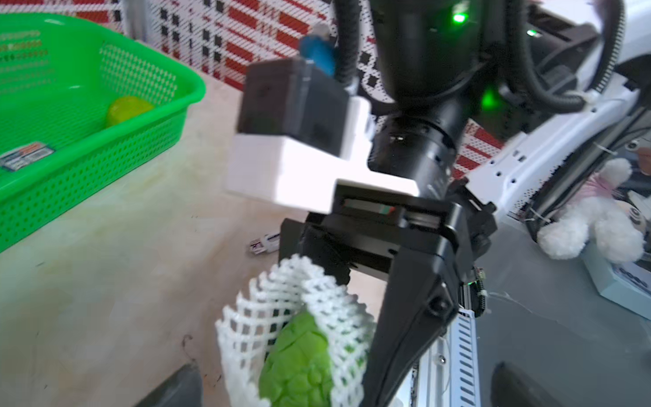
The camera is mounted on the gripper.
Quick one: depth of the surface at (626, 36)? Reply in plain English.
That's 23.4 centimetres.

Say the depth of the surface at (133, 265). Reply in plain English.
I'd estimate 34.7 centimetres.

I need to know which is nearer the camera, the surface at (288, 332) or the surface at (122, 402). Reply in plain English.
The surface at (288, 332) is closer.

What's the distance from my viewpoint to the surface at (409, 165)? Reply in plain English.
The camera is 17.4 centimetres from the surface at (409, 165).

Tell me the distance from the viewpoint to the surface at (381, 18). Reply in plain English.
I'd say 15.0 centimetres.

How far into the scene is the surface at (180, 164), counting from the camera? Reply in plain English.
Estimated at 48.3 centimetres.

Please compute the straight-line distance between the surface at (381, 18) and the surface at (122, 402). Reply in plain English.
Straight line: 33.3 centimetres.

